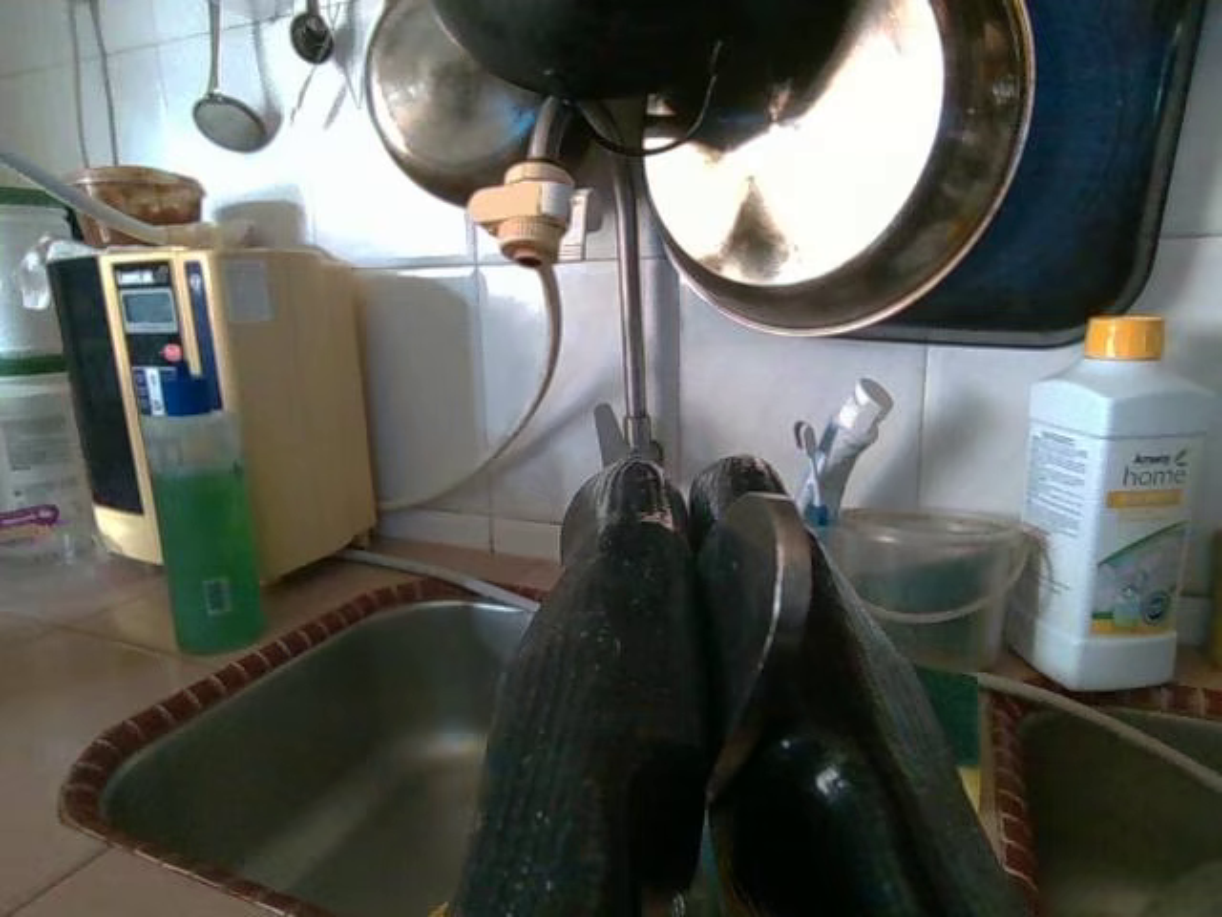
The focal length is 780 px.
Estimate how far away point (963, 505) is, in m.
0.564
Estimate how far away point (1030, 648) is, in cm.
49.1
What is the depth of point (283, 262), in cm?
62.8
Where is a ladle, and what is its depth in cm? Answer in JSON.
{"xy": [233, 106], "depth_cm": 74.2}
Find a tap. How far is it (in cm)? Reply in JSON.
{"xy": [629, 306], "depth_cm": 60.7}
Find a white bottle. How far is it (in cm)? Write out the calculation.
Pixel: (1114, 516)
Opposite edges: (1079, 690), (1132, 318)
Size in the image = sqrt((1132 - 1079)^2 + (690 - 318)^2) = 376 px
Physical size ≈ 22.3 cm
Depth = focal length * physical size / size in the image = 780 * 22.3 / 376 = 46.3 cm
